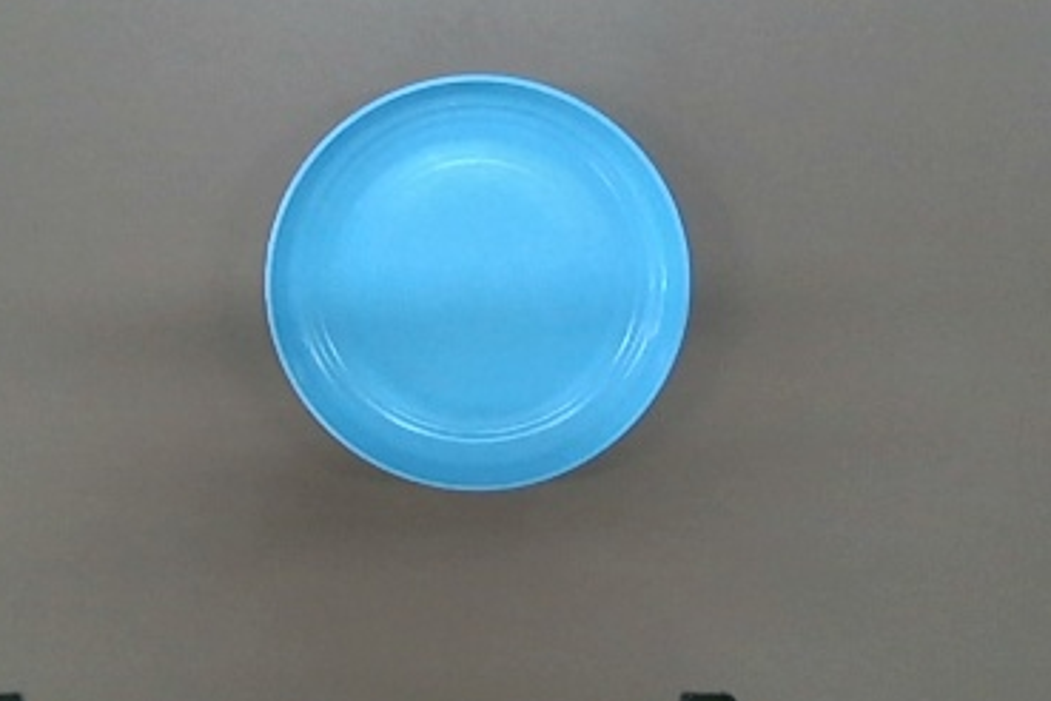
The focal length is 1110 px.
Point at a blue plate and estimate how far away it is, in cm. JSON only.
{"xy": [477, 272], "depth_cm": 53.0}
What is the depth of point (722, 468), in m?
0.555
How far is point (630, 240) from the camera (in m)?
0.520
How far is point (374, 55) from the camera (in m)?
0.518
